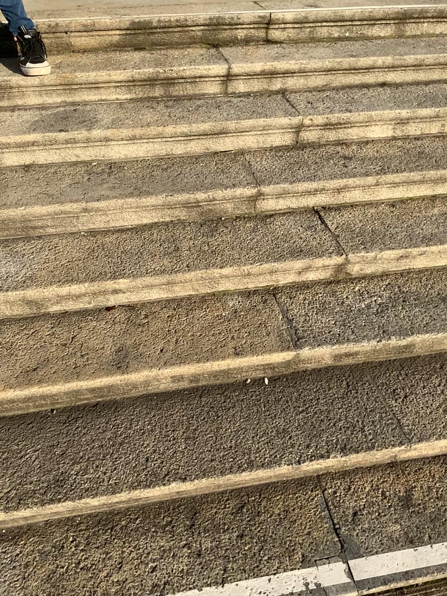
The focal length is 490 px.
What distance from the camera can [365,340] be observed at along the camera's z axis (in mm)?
1627

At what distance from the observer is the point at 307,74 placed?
223 centimetres

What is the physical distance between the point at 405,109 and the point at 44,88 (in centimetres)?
160

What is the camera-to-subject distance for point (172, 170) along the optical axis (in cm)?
198

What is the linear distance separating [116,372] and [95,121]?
1.12 m

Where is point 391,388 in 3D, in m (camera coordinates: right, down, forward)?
(0.56, 0.32, 1.62)

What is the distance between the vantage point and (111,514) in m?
1.43

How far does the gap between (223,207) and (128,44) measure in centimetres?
105

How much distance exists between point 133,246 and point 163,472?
2.66 ft

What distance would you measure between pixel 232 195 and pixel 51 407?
3.25 ft

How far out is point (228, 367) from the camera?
156cm

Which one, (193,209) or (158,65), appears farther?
(158,65)

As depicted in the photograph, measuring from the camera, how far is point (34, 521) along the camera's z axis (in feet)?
4.64

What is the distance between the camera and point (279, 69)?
7.25ft

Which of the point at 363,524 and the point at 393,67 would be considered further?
the point at 393,67

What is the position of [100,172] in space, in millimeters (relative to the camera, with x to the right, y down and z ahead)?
(-486, -474, 1958)

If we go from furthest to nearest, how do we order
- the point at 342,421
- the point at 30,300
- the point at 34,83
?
the point at 34,83 → the point at 30,300 → the point at 342,421

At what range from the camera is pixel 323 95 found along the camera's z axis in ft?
7.34

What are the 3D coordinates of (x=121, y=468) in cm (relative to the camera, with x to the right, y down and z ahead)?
(-29, 50, 139)

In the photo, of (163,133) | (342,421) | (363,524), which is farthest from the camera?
(163,133)

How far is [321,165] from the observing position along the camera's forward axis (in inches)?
79.1

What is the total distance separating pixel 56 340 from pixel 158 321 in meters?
0.34

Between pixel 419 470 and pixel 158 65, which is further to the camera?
pixel 158 65
